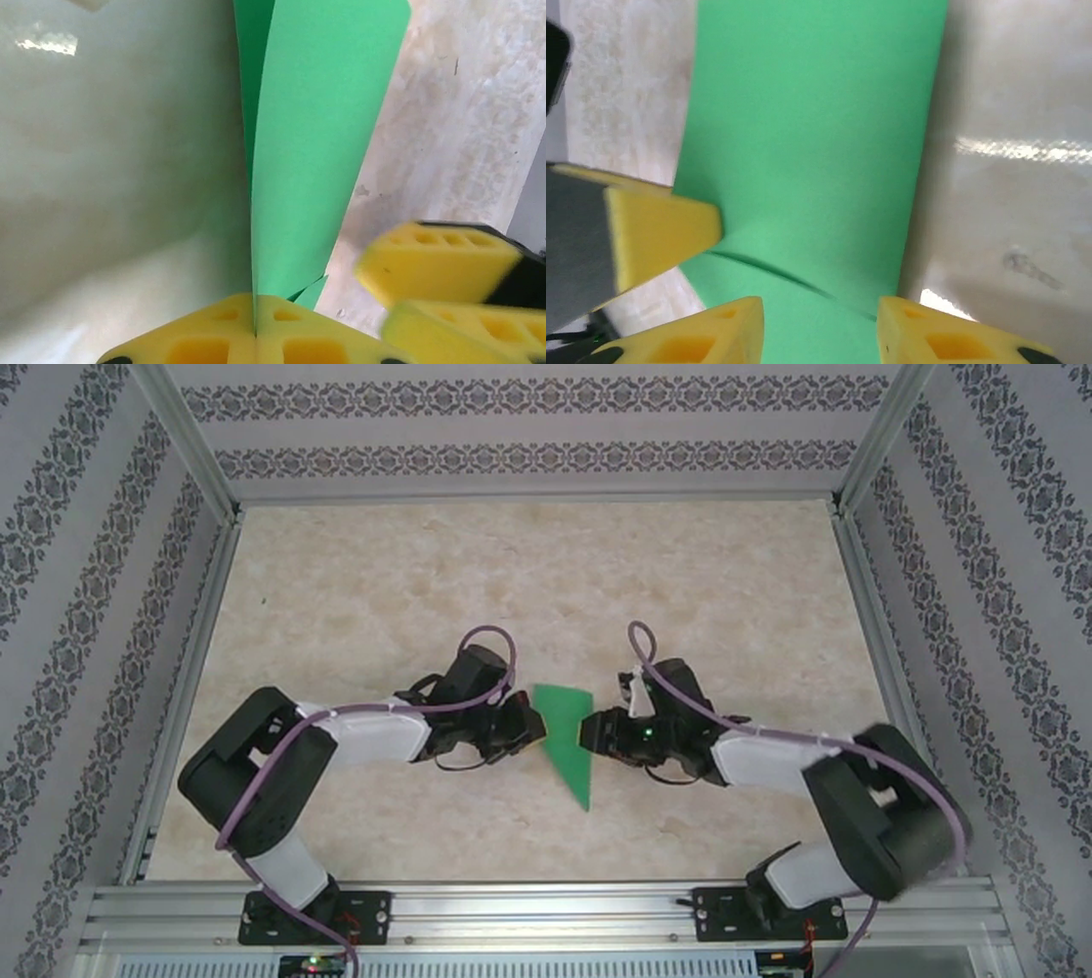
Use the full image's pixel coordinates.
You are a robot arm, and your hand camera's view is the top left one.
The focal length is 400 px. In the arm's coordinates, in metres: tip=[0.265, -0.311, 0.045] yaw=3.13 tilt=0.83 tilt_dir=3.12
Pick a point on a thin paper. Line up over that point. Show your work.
Thin paper: at (316, 114)
Where the gripper would land: (175, 255)
Offset right in the picture ≈ 0.044 m
Offset up in the picture ≈ 0.035 m
Picture right, in the arm's axes = (cos(yaw), sin(yaw)) = (cos(3.13), sin(3.13)) = (-1.000, 0.012)
Picture up, in the arm's axes = (-sin(yaw), cos(yaw)) = (-0.012, -1.000)
Move = offset right × picture right + offset up × picture up = 0.044 × (-1.000, 0.012) + 0.035 × (-0.012, -1.000) = (-0.044, -0.034) m
Goal = tip + move = (0.265, -0.311) + (-0.044, -0.034) = (0.221, -0.345) m
Distance to move = √((-0.044)² + (-0.034)²) = 0.056 m
Lined up to begin with (within 0.02 m)? 0.056 ≥ 0.02, so no
